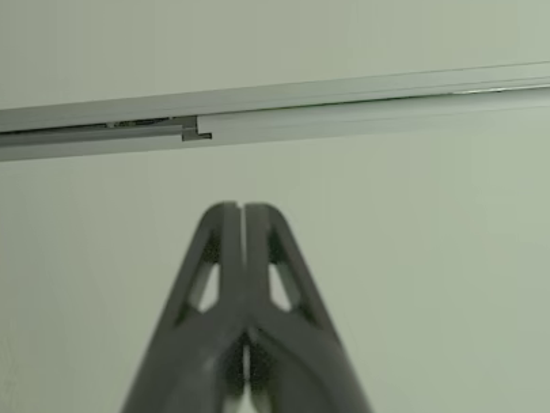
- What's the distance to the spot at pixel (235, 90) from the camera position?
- 753 mm
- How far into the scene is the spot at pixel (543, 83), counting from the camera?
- 781 mm
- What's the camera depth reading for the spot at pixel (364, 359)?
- 998 mm
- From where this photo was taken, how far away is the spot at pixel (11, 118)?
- 750 mm
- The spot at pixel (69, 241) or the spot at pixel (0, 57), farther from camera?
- the spot at pixel (69, 241)
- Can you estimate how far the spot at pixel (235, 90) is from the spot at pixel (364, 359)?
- 467 mm
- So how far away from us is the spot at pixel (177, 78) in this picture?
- 740 mm
